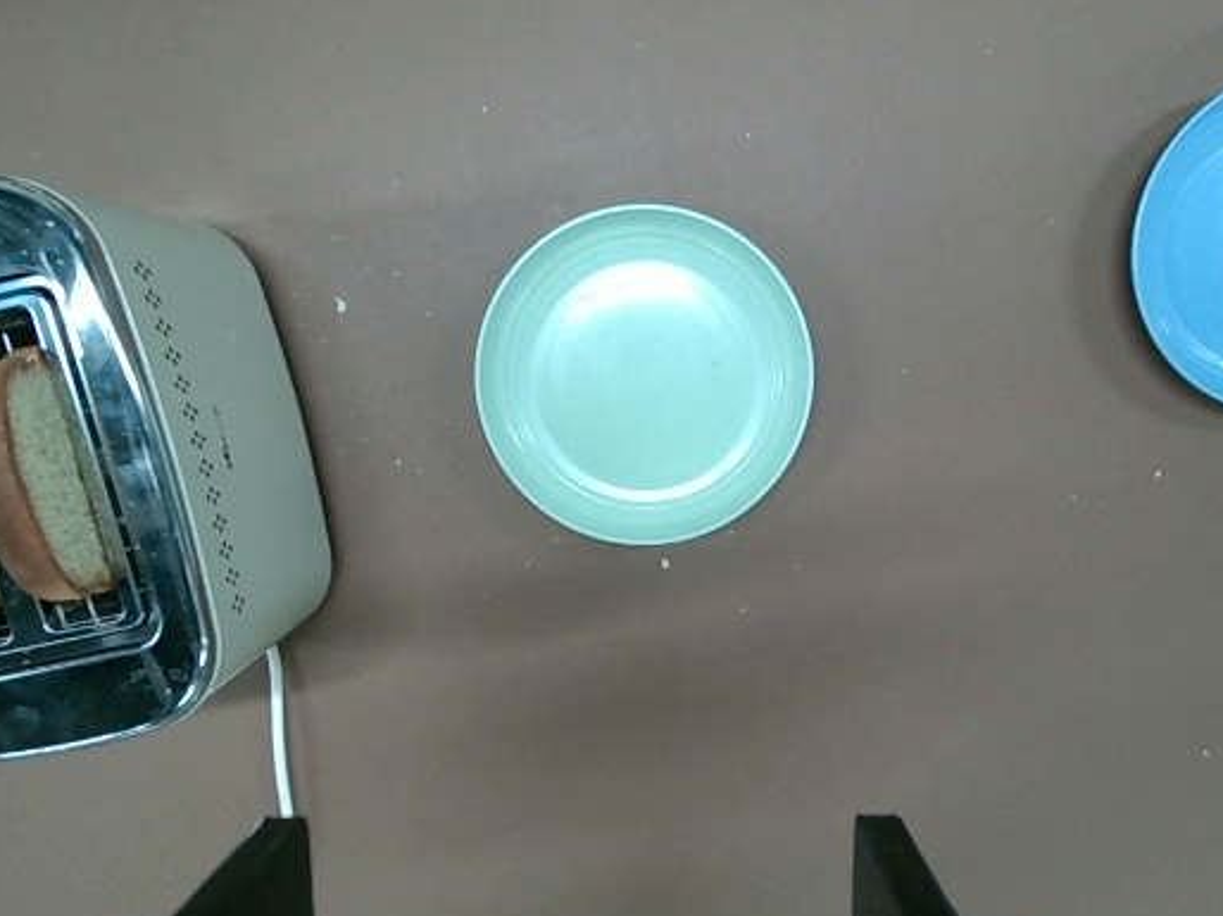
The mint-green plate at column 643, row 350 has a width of 19.8 cm.
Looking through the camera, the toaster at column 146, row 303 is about 40.8 cm away.
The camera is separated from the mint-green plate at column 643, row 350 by 55.5 cm.
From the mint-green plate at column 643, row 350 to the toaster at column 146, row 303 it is 26.6 cm.
